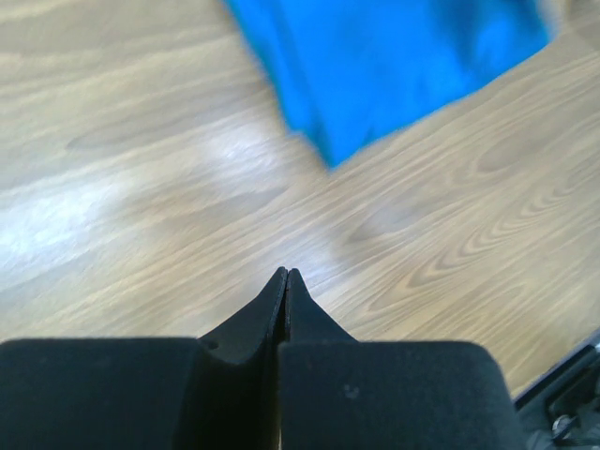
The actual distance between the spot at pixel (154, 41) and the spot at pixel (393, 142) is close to 8.1 inches.
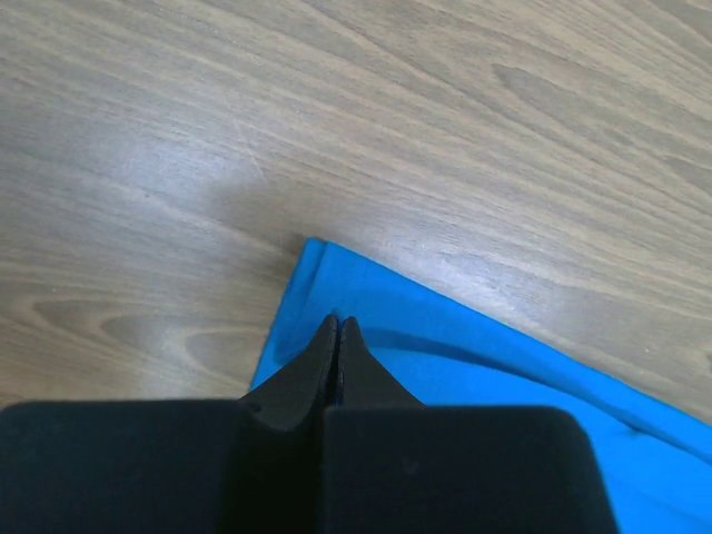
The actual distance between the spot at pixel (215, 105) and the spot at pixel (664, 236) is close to 9.7 inches.
